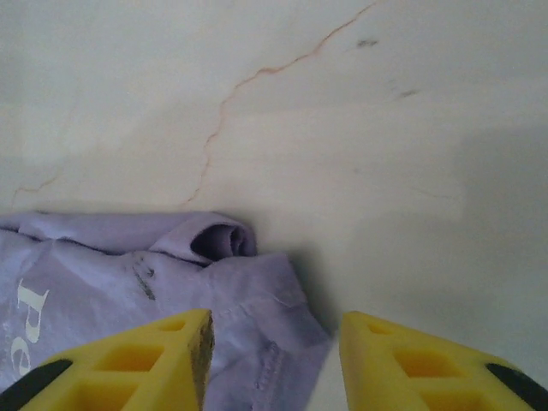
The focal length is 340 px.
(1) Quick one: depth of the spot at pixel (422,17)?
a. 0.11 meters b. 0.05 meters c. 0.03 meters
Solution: a
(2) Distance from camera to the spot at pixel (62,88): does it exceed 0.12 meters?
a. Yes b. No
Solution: a
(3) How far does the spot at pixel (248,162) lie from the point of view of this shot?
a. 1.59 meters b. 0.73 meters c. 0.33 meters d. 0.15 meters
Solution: d
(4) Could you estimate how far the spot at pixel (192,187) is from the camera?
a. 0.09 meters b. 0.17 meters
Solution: b
